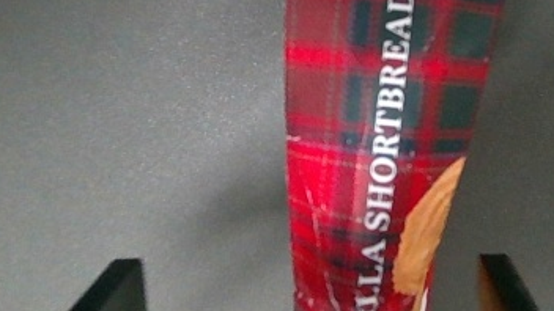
Give me the side offset to the red cookie box at pixel (386, 156), measured from the fingertips. [meters] No need to be exact. Return JSON. Positive means left.

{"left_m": -0.02}

At what distance from the camera does the red cookie box at pixel (386, 156) appear, in meters? No need to be exact. Return JSON.

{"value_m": 0.10}

